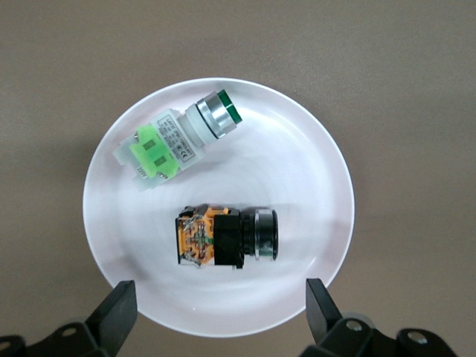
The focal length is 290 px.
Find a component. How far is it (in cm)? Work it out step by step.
Pixel: (216, 236)
Edges: (176, 234), (277, 238)
Apparent span = sqrt((277 - 176)^2 + (238 - 234)^2) = 101 px
True span: about 6.6 cm
Depth = focal length * true span / apparent span = 290 * 6.6 / 101 = 19.0 cm
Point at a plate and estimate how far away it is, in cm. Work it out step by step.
Pixel: (280, 163)
Edges: (83, 207), (353, 207)
Apparent span = 353 - 83 = 270 px
True span: about 18.3 cm
Depth = focal length * true span / apparent span = 290 * 18.3 / 270 = 19.7 cm
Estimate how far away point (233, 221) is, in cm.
18.9
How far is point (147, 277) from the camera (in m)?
0.22
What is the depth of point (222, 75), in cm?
19.6
